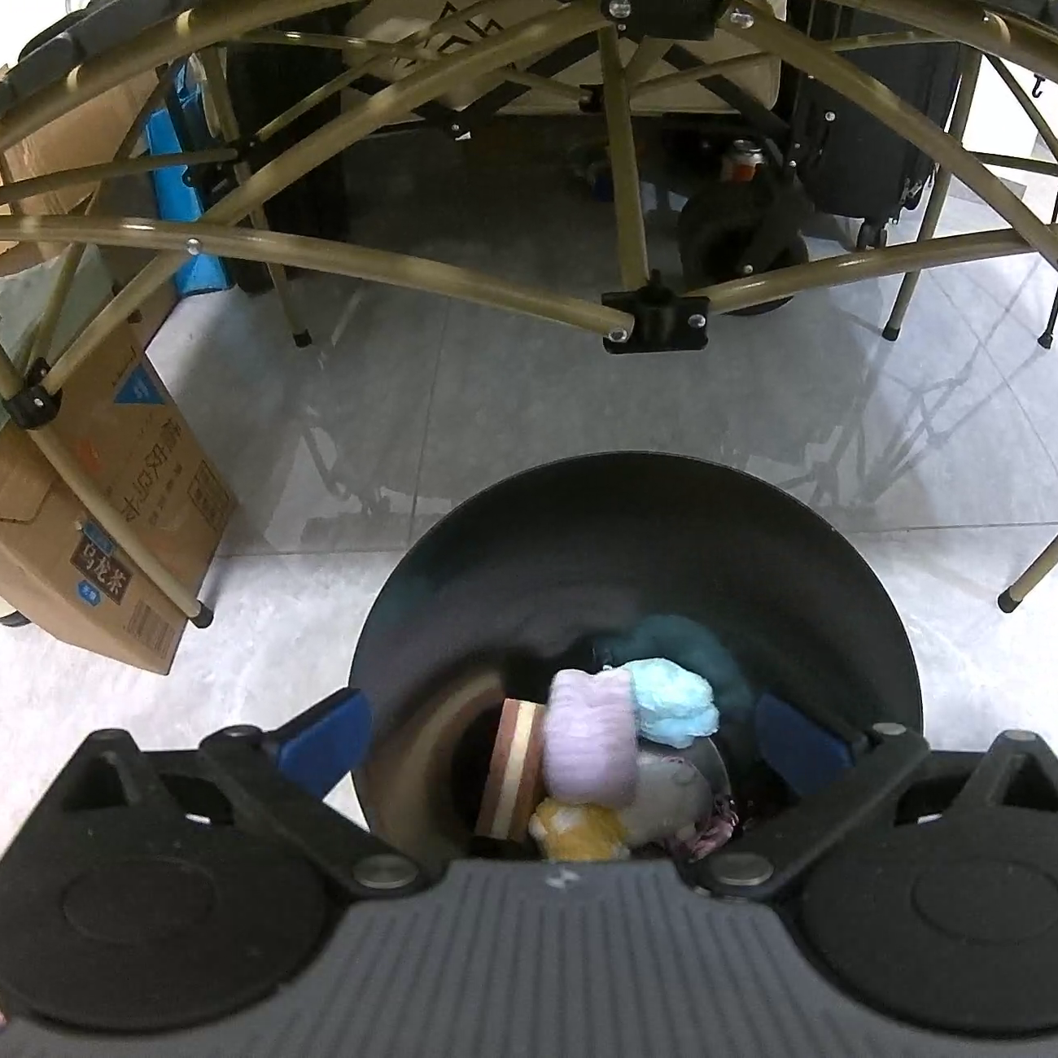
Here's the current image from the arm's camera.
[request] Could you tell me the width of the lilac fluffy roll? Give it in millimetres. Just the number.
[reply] 60
